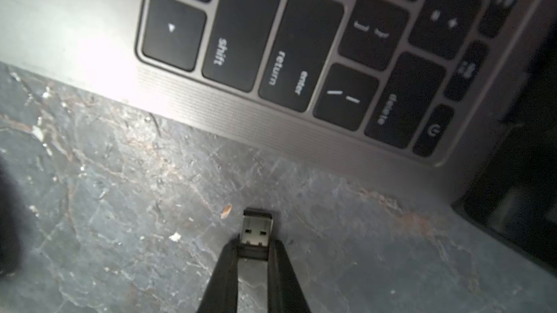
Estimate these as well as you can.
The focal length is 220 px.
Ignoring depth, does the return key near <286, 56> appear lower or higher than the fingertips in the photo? Higher.
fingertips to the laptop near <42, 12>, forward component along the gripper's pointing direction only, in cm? Approx. 1.6cm.
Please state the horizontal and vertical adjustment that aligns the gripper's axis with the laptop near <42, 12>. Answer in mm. Left: 67mm; up: 89mm.
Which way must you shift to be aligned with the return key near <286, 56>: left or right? Right.
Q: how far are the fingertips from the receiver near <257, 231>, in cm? Approx. 1.4cm.
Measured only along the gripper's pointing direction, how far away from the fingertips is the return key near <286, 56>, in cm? Approx. 1.0cm.
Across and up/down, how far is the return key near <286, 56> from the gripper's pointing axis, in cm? Right: 1.0cm; up: 7.7cm.
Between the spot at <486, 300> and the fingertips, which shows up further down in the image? The spot at <486, 300>.
